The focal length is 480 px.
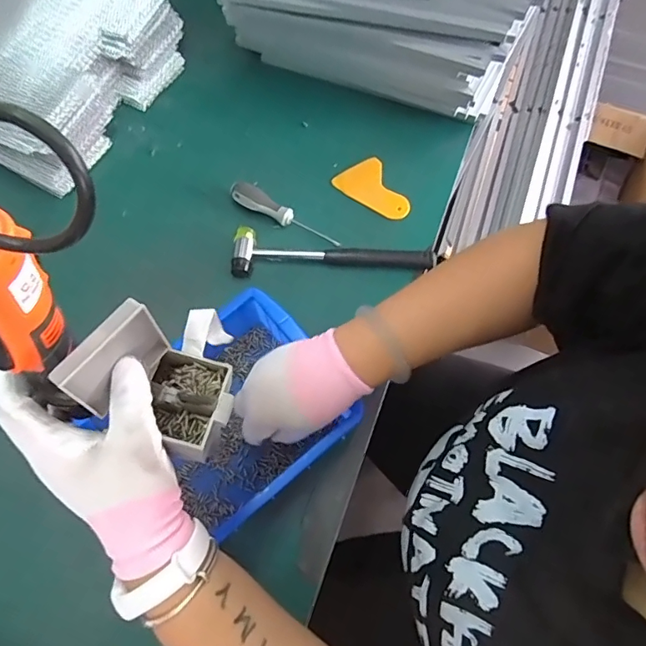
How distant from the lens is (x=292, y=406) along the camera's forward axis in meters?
0.416

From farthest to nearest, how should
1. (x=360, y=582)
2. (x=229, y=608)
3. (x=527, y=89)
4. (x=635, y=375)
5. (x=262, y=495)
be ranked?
(x=527, y=89), (x=360, y=582), (x=262, y=495), (x=229, y=608), (x=635, y=375)

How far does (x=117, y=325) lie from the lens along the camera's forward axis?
0.881 ft

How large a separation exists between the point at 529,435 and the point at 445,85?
18.17 inches

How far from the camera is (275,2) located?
0.559 metres

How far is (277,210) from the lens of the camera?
0.605 m

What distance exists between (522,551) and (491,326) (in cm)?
18.3

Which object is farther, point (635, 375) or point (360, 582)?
point (360, 582)

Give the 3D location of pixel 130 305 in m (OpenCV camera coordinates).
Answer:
(-0.108, -0.010, 0.272)

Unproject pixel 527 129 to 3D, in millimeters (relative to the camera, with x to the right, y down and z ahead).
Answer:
(371, -352, 880)

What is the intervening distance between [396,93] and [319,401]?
1.463ft

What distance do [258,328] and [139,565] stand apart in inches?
11.83

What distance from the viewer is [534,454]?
0.969 feet

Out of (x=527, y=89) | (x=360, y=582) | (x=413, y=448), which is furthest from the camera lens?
(x=527, y=89)

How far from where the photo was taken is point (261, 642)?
310mm

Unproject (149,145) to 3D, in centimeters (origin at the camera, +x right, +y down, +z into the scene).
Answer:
(-24.2, -24.8, 67.6)

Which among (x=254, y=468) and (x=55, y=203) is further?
(x=55, y=203)

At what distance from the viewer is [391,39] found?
552 mm

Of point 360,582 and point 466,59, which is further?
point 360,582

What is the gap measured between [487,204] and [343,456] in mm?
622

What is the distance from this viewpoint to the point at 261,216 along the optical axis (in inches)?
24.05

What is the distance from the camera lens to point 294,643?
0.330 m

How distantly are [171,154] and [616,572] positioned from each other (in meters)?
0.663
